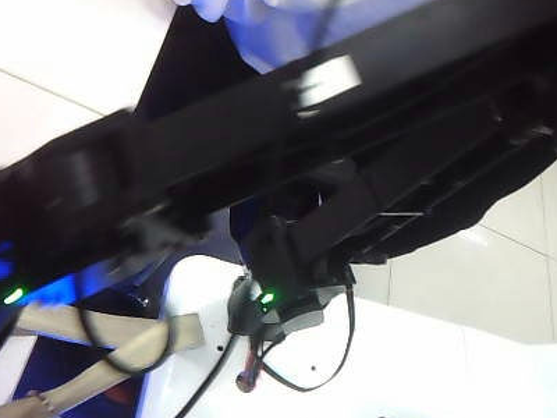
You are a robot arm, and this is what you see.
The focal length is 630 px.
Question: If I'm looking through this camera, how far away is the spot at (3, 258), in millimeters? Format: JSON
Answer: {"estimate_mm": 283}

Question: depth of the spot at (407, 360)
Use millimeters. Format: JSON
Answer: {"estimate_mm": 639}

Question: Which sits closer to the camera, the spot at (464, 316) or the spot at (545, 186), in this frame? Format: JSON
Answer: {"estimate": "spot at (464, 316)"}

